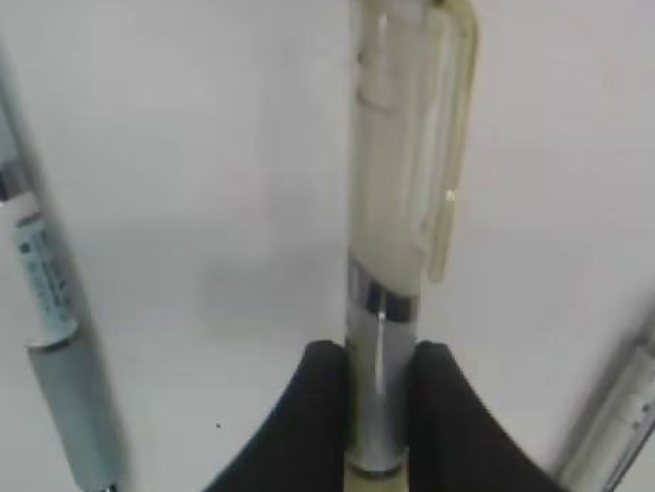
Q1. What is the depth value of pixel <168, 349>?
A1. 17.2cm

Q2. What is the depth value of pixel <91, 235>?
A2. 16.1cm

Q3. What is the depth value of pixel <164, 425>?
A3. 17.9cm

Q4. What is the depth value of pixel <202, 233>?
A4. 16.1cm

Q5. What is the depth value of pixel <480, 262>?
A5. 16.2cm

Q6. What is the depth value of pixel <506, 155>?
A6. 15.2cm

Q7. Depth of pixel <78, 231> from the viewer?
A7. 16.1cm

